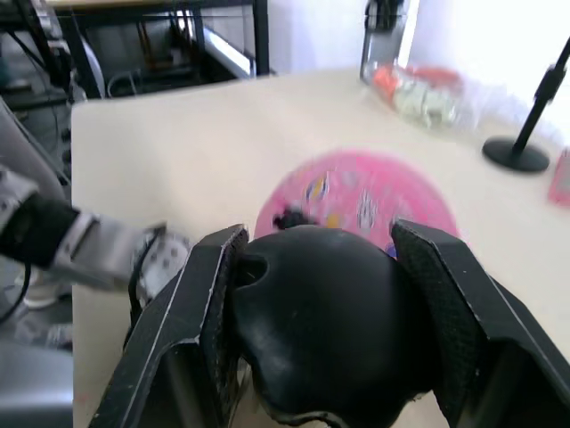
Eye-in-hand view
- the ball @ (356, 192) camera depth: 0.242 m
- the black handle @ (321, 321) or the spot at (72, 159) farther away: The spot at (72, 159)
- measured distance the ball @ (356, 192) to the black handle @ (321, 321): 0.185 m
